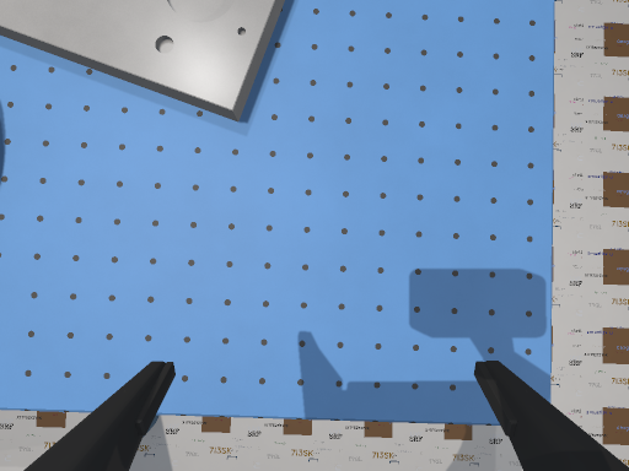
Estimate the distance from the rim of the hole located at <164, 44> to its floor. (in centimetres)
0.4
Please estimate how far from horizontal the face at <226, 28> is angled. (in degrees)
0
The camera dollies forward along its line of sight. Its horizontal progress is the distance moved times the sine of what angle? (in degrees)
3
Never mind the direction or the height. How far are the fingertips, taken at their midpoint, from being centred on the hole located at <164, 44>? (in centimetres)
17.0
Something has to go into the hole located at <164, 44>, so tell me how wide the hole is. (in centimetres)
1.0
